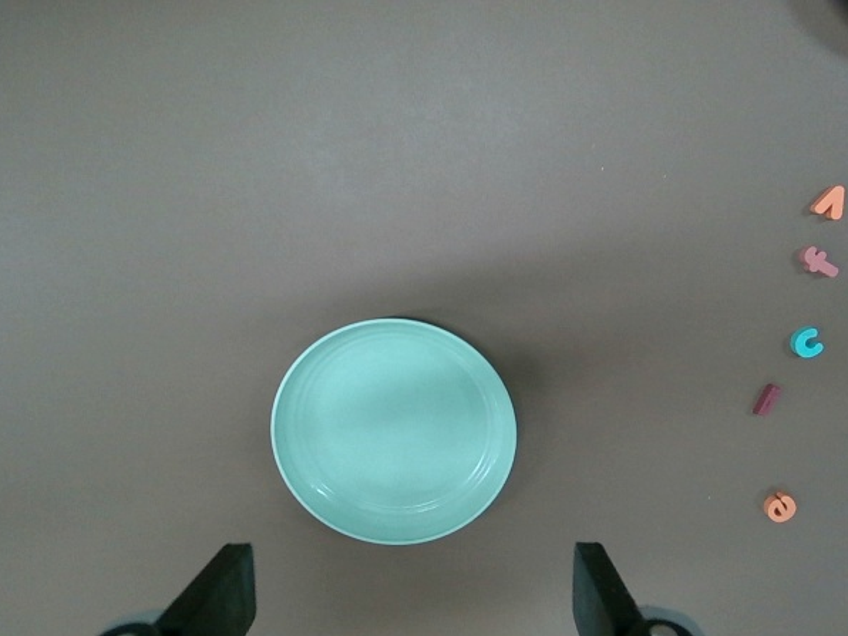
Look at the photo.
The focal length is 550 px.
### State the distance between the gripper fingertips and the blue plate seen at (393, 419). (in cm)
30.0 cm

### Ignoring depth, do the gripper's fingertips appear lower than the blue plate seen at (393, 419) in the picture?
yes

